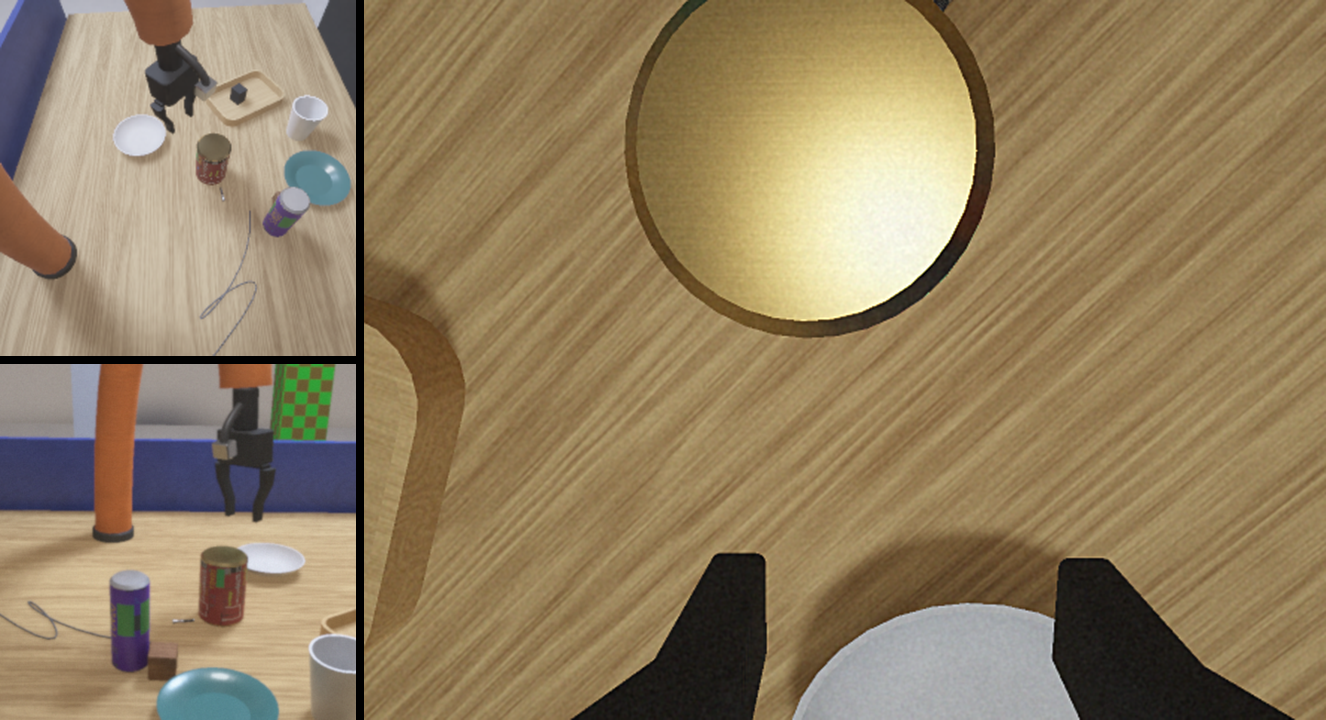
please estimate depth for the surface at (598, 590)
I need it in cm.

Approximately 28.2 cm.

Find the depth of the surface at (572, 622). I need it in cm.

Approximately 28.5 cm.

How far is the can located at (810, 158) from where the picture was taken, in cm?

Approximately 14.1 cm.

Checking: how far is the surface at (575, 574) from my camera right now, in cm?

Approximately 28.1 cm.

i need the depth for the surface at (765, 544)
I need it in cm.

Approximately 27.2 cm.

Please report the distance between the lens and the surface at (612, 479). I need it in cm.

Approximately 27.4 cm.

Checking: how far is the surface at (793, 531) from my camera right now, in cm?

Approximately 27.0 cm.

